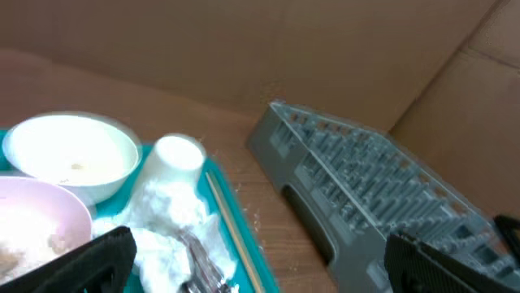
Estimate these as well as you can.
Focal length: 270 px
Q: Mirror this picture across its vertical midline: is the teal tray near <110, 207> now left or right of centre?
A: Right
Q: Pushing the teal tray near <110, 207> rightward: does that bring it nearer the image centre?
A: Yes
